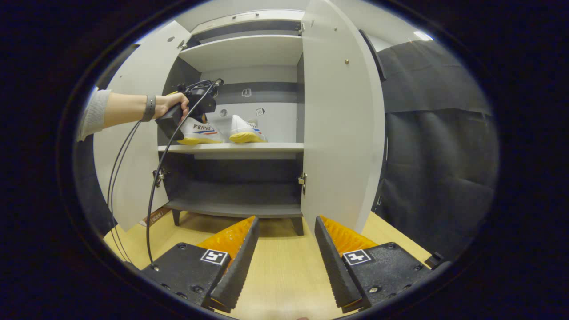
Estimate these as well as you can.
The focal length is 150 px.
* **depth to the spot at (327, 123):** 20.5 centimeters
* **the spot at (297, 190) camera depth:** 51.7 centimeters
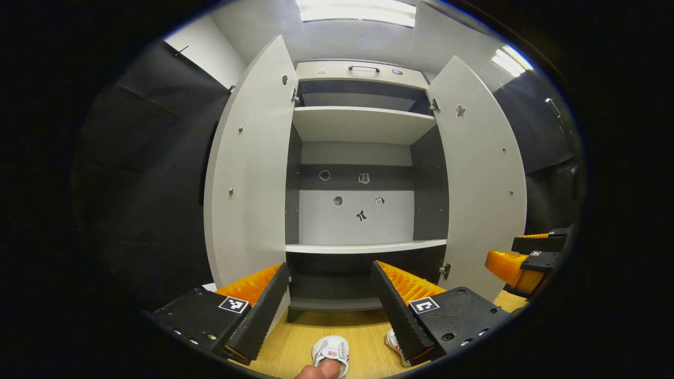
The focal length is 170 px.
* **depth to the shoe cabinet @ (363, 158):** 64.8 centimeters
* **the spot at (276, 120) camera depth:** 33.6 centimeters
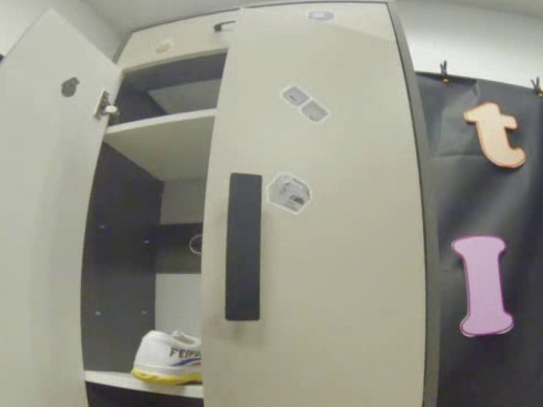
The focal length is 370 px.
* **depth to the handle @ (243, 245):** 33.7 centimeters
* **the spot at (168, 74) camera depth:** 64.1 centimeters
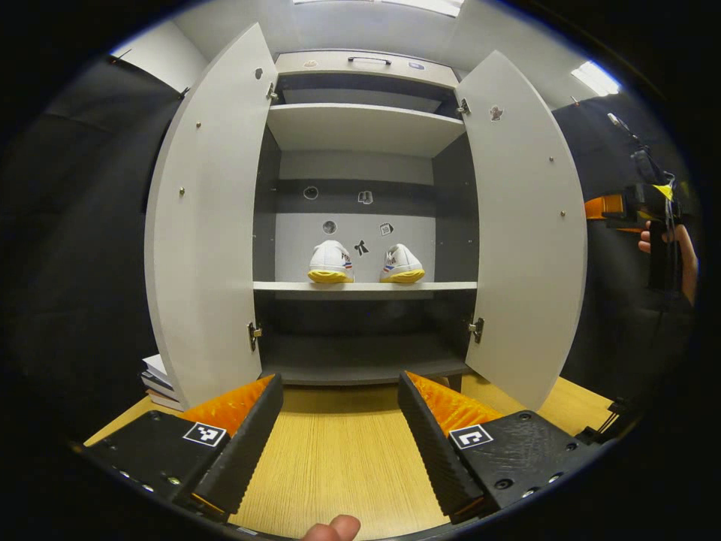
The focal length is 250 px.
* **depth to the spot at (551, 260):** 27.1 centimeters
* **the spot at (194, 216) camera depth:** 21.1 centimeters
